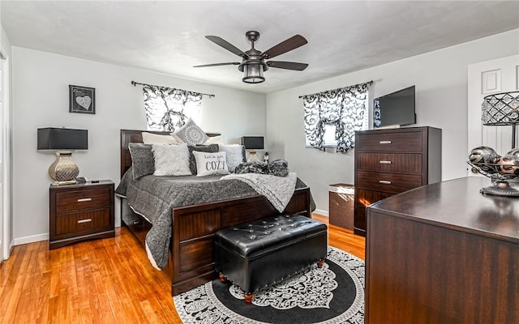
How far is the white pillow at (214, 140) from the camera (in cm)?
434.6
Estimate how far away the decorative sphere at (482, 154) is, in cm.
119.3
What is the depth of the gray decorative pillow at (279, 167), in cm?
294.7
